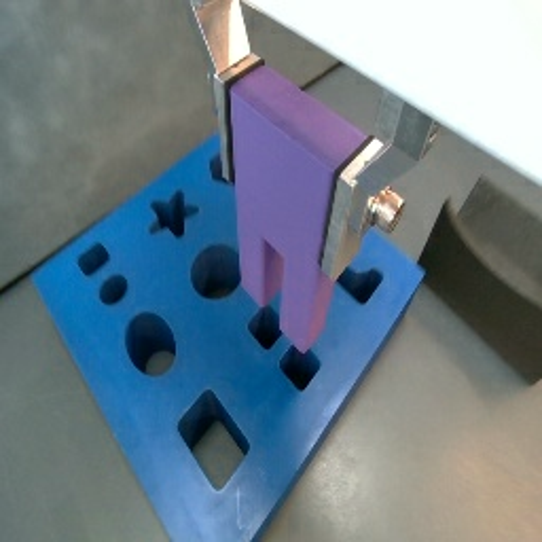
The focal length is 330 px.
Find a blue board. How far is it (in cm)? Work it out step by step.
Position in the image: (159, 274)
Edge pixels: (65, 251), (330, 421)
Apparent span = sqrt((330 - 65)^2 + (421 - 251)^2) = 315 px
True span: about 23.8 cm
Distance from the camera = focal length * true span / apparent span = 330 * 23.8 / 315 = 24.9 cm
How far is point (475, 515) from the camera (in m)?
0.23
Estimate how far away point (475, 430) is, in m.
0.26
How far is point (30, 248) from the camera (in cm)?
32.5
